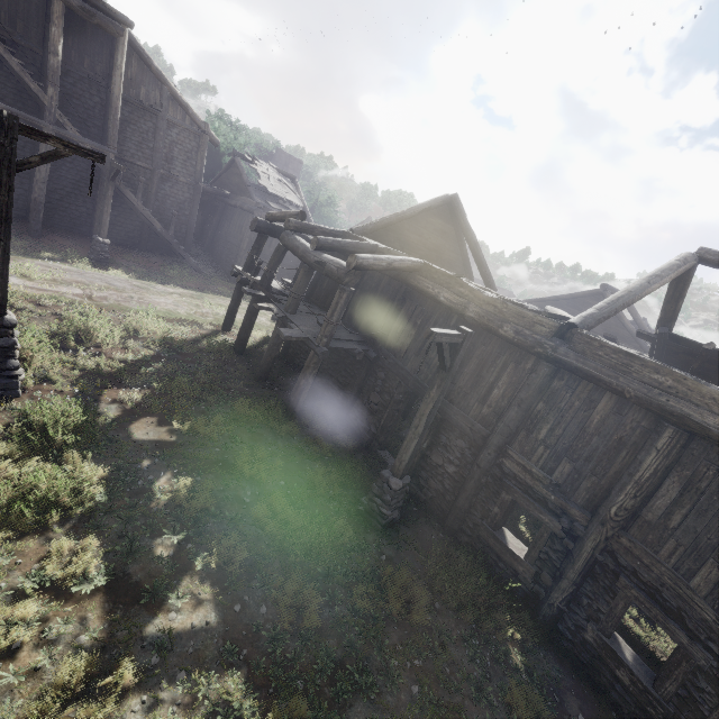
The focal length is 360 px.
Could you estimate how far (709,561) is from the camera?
5.62 m

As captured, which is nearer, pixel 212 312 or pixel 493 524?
pixel 493 524

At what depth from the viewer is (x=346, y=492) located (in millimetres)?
8531

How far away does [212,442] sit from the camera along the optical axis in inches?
346

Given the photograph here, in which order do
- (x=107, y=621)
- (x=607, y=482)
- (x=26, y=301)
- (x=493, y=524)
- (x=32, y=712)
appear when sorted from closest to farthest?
1. (x=32, y=712)
2. (x=107, y=621)
3. (x=607, y=482)
4. (x=493, y=524)
5. (x=26, y=301)

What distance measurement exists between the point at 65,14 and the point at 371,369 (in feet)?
71.1

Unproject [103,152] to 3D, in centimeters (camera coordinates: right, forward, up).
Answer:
(-1253, 1762, 1016)

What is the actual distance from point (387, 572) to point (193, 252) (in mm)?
25696

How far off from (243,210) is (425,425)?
2295 cm

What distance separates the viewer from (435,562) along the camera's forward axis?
777 cm

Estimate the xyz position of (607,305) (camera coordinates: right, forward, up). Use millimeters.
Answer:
(5717, 8297, 1257)

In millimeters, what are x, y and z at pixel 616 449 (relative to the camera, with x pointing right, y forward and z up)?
(4778, 6691, -1683)

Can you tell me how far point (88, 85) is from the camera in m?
17.9

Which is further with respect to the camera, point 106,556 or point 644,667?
point 644,667

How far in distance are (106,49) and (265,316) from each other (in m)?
15.0

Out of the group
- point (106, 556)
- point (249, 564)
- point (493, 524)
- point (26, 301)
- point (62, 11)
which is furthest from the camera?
point (62, 11)

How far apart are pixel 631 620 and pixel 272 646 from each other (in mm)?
8456

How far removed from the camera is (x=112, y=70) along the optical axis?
1677cm

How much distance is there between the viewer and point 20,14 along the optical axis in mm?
15594

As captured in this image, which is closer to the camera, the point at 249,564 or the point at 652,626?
the point at 249,564

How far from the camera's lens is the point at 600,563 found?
21.8ft

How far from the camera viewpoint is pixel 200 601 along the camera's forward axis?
17.6 feet

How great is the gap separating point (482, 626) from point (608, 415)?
4.59 m
